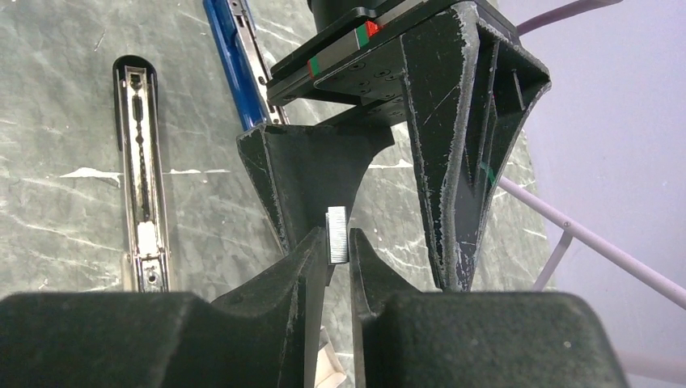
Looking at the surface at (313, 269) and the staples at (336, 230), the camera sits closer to the surface at (313, 269).
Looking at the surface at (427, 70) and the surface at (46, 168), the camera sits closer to the surface at (427, 70).
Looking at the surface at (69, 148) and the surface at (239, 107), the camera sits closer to the surface at (69, 148).
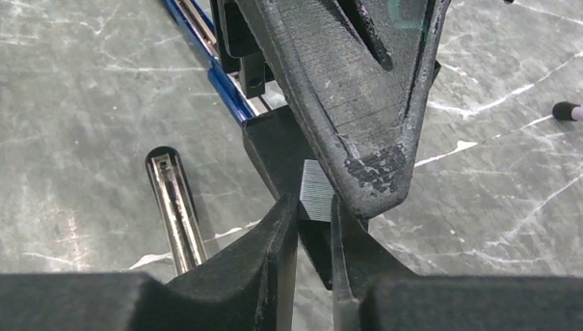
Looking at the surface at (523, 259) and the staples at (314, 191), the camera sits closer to the staples at (314, 191).
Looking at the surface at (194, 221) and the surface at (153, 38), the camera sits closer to the surface at (194, 221).
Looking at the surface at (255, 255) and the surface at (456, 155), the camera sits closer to the surface at (255, 255).
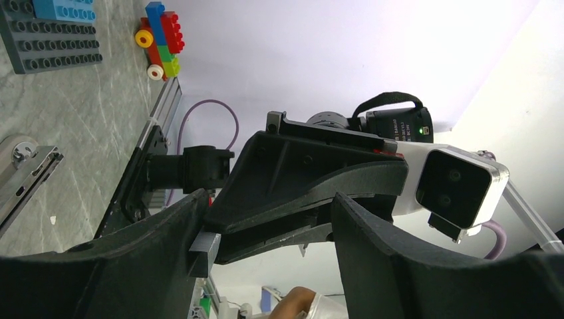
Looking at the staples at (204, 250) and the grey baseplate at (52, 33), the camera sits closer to the staples.
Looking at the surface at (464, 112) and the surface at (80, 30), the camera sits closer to the surface at (80, 30).
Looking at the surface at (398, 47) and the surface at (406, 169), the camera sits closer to the surface at (406, 169).
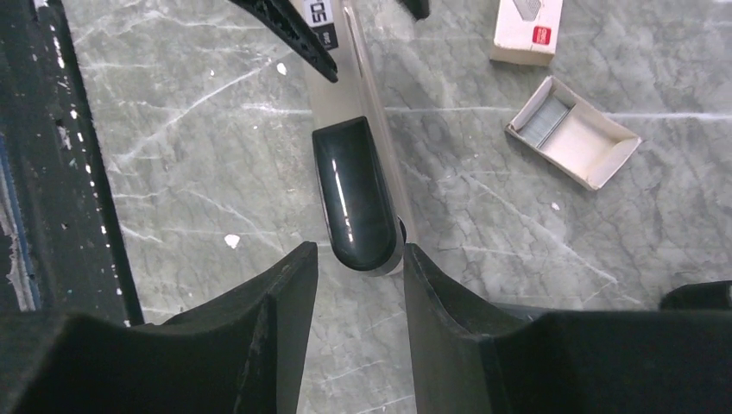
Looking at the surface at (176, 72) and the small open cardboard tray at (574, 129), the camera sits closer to the small open cardboard tray at (574, 129).
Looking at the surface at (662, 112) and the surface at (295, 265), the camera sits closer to the surface at (295, 265).
